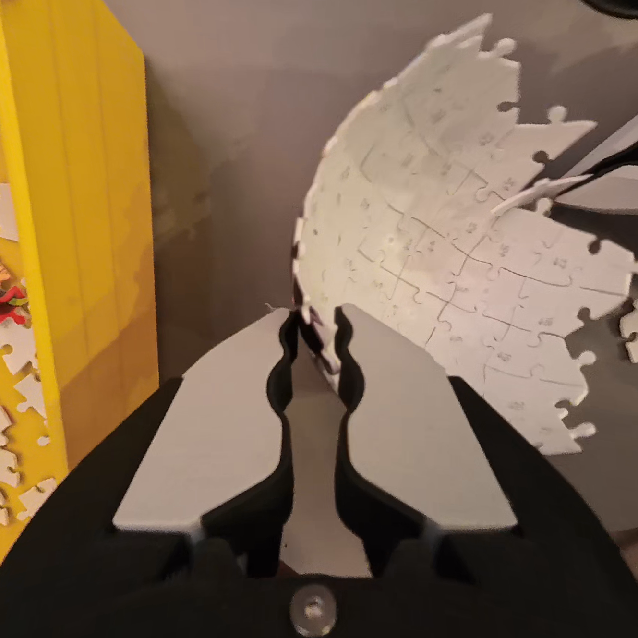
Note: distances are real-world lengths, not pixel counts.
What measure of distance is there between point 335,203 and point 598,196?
0.361ft

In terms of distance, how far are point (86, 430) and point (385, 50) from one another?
19.5 centimetres

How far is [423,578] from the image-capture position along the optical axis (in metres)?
0.053

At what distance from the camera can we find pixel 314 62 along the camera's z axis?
179mm

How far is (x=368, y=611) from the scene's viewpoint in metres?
0.047

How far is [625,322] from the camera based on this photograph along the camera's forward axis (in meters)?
0.199

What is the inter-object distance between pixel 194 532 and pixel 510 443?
6.0 cm

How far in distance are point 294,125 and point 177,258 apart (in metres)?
0.086

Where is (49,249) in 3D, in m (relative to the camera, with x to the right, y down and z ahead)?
(-0.073, -0.018, 0.106)

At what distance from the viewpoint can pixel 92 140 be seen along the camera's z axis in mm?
132

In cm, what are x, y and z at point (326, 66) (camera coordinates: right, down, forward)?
(0.3, -11.1, 17.9)

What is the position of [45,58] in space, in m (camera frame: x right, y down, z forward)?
(-0.072, -0.068, 0.105)

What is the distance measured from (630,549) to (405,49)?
0.314 m

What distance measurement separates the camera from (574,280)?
6.32 inches

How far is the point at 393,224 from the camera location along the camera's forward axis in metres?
0.161

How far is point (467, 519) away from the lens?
0.202ft

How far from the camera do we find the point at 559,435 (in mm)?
144

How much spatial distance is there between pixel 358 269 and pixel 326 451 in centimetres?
12.0
